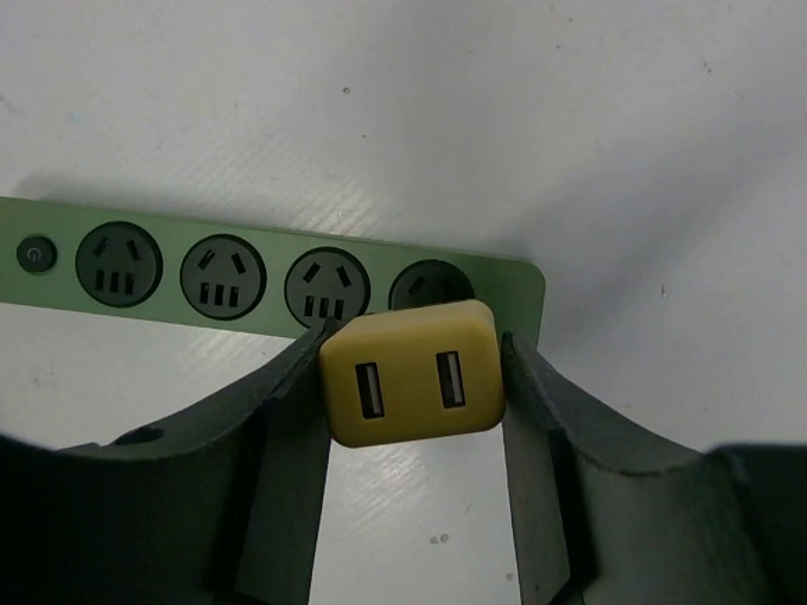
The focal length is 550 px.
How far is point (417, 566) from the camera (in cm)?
26.9
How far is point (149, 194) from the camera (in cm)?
25.4
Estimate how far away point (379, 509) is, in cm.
26.6
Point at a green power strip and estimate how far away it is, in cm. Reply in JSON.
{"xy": [73, 258], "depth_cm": 22.5}
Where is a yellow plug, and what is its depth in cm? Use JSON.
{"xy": [410, 372], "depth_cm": 11.7}
